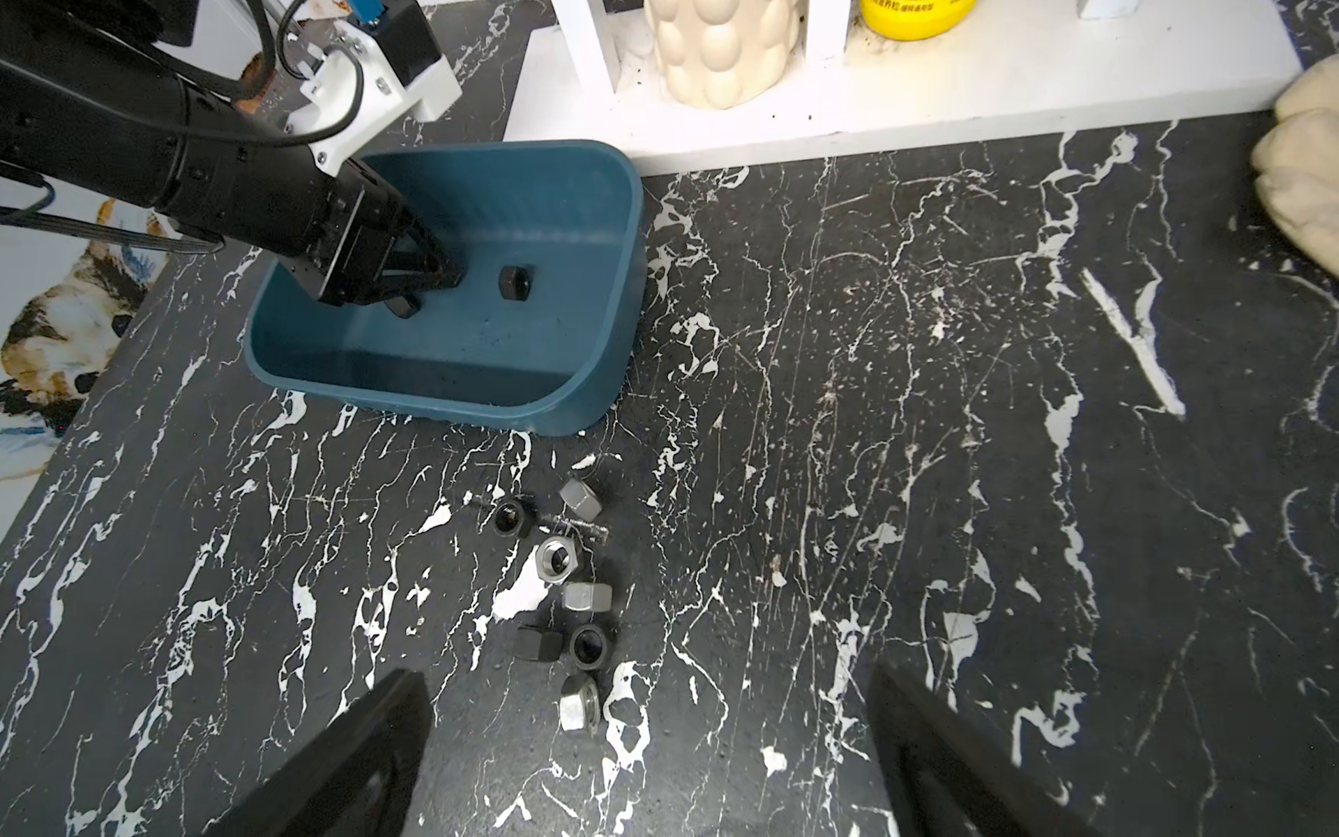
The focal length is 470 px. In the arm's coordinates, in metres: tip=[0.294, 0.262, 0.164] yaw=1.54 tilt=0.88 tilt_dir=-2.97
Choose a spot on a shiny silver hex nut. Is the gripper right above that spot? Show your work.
Shiny silver hex nut: pixel (579, 704)
Going straight down, the gripper lands at: (725, 657)
Offset right in the picture: about -0.067 m
Offset up in the picture: about -0.019 m
Picture right, in the arm's axes = (cos(yaw), sin(yaw)) = (cos(1.54), sin(1.54)) = (0.031, 1.000)
Picture up, in the arm's axes = (-sin(yaw), cos(yaw)) = (-1.000, 0.031)
Move = offset right * picture right + offset up * picture up = -0.067 * (0.031, 1.000) + (-0.019) * (-1.000, 0.031) = (0.017, -0.068) m
New position = tip + move = (0.294, 0.262) + (0.017, -0.068) = (0.311, 0.194) m
Length of the move = sqrt(0.017^2 + (-0.068)^2) = 0.070 m
Lined up (within 0.02 m)? 0.070 >= 0.02, so no
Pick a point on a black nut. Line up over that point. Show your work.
Black nut: pixel (513, 280)
Going straight down, the gripper lands at: (725, 657)
Offset right in the picture: about -0.128 m
Offset up in the picture: about 0.215 m
Picture right, in the arm's axes = (cos(yaw), sin(yaw)) = (cos(1.54), sin(1.54)) = (0.031, 1.000)
Picture up, in the arm's axes = (-sin(yaw), cos(yaw)) = (-1.000, 0.031)
Move = offset right * picture right + offset up * picture up = -0.128 * (0.031, 1.000) + 0.215 * (-1.000, 0.031) = (-0.219, -0.121) m
New position = tip + move = (0.294, 0.262) + (-0.219, -0.121) = (0.075, 0.141) m
Length of the move = sqrt((-0.219)^2 + (-0.121)^2) = 0.250 m
Lined up already (within 0.02 m)? 0.250 >= 0.02, so no
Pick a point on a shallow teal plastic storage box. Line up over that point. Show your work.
Shallow teal plastic storage box: pixel (490, 361)
Going straight down, the gripper lands at: (725, 657)
Offset right in the picture: about -0.149 m
Offset up in the picture: about 0.169 m
Picture right, in the arm's axes = (cos(yaw), sin(yaw)) = (cos(1.54), sin(1.54)) = (0.031, 1.000)
Picture up, in the arm's axes = (-sin(yaw), cos(yaw)) = (-1.000, 0.031)
Move = offset right * picture right + offset up * picture up = -0.149 * (0.031, 1.000) + 0.169 * (-1.000, 0.031) = (-0.174, -0.144) m
New position = tip + move = (0.294, 0.262) + (-0.174, -0.144) = (0.120, 0.118) m
Length of the move = sqrt((-0.174)^2 + (-0.144)^2) = 0.226 m
Lined up already (within 0.02 m)? 0.226 >= 0.02, so no
